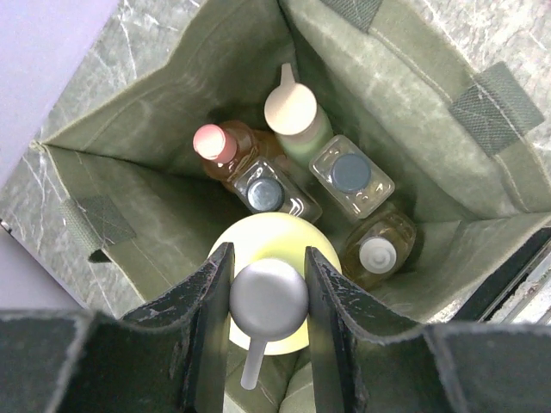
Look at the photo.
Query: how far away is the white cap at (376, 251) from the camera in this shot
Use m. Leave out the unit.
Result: 0.273
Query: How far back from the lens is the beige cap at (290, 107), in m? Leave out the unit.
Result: 0.302
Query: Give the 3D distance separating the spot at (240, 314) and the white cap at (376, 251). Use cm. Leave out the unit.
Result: 18.1
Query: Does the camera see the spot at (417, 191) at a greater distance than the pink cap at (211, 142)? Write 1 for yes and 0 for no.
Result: 1
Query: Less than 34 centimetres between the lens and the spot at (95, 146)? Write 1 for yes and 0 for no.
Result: 1
